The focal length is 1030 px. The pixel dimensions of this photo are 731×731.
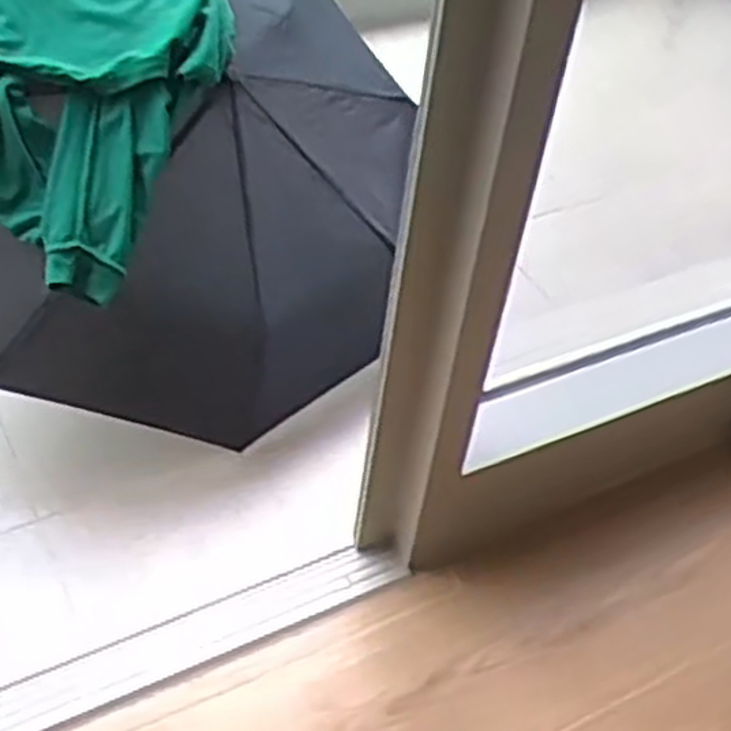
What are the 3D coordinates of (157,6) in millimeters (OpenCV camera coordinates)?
(-251, -433, 1223)

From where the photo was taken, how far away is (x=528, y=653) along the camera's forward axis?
1256mm

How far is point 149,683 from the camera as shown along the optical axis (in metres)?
1.17

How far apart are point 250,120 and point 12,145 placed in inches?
11.94

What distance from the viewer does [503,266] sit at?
98.1 cm

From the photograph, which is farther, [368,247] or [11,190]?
[368,247]

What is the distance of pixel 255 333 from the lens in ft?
4.58

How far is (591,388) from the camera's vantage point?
135.1 centimetres

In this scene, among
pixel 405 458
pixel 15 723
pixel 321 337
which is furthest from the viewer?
pixel 321 337

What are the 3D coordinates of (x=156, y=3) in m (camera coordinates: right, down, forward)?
(-0.254, -0.439, 1.229)

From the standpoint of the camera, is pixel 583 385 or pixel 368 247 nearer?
pixel 583 385

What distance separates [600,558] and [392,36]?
1235 millimetres

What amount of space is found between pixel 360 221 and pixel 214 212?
0.25 meters

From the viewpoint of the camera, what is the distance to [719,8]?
2.61 m

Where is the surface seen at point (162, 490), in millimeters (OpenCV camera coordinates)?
(-278, 171, 1408)

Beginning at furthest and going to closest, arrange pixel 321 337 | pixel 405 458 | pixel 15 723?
pixel 321 337, pixel 405 458, pixel 15 723

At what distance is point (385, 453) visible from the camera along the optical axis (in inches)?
49.37

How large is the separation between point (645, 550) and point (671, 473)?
0.14 meters

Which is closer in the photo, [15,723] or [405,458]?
[15,723]

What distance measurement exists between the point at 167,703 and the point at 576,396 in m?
0.63

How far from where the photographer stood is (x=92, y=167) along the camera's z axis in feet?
3.96

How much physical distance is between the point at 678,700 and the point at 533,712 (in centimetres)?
17.9

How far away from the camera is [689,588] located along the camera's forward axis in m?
1.35
